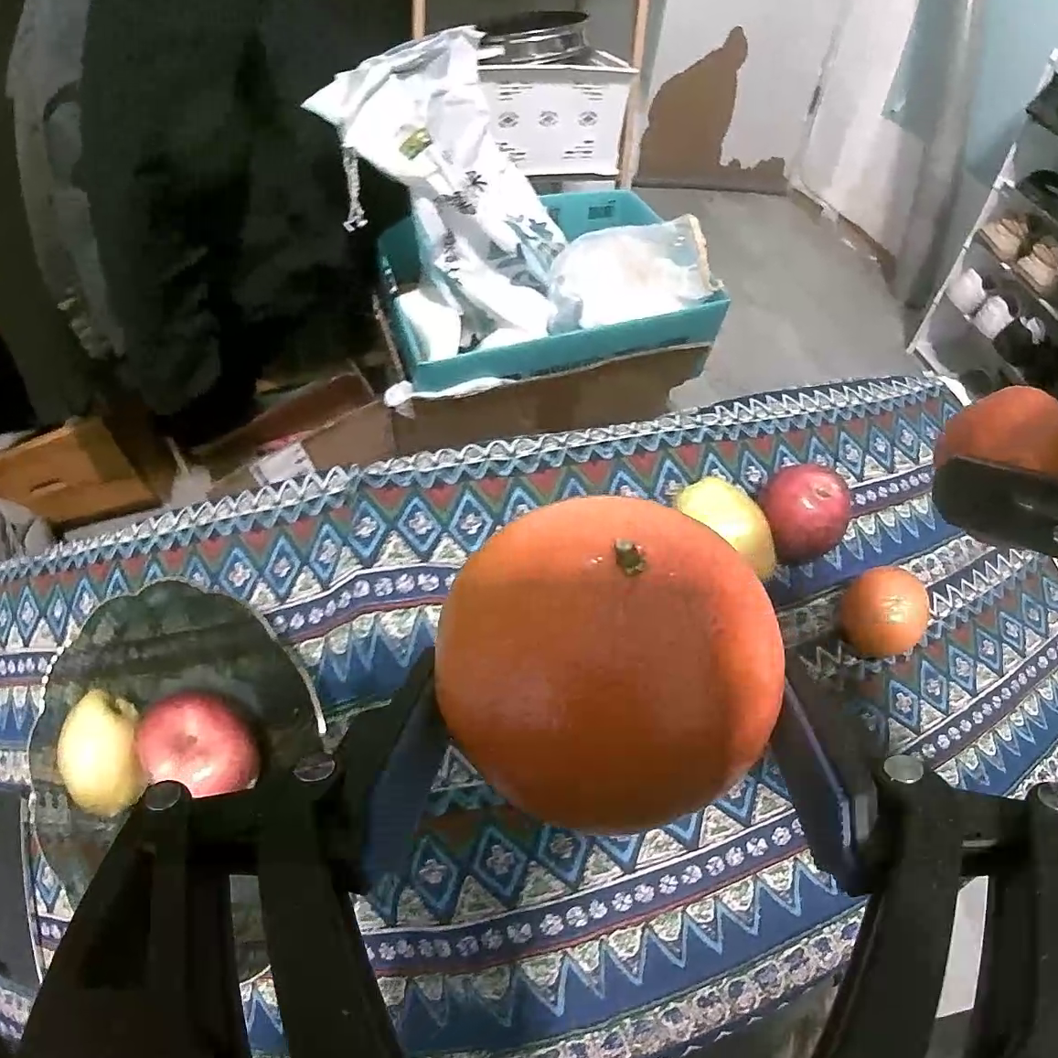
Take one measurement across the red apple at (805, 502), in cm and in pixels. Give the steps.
True span ≈ 6.4 cm
Edge pixels: (793, 466), (824, 553)
Span in the image = √((824 - 793)² + (553 - 466)²) = 92 px
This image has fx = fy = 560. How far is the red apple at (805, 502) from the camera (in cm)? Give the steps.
Depth = focal length · true span / span in the image = 560 · 6.4 / 92 = 39.0 cm
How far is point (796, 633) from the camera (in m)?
0.37
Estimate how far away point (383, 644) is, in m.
0.29
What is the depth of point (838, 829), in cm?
6.7
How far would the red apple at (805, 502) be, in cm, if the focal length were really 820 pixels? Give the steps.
Depth = focal length · true span / span in the image = 820 · 6.4 / 92 = 57.0 cm
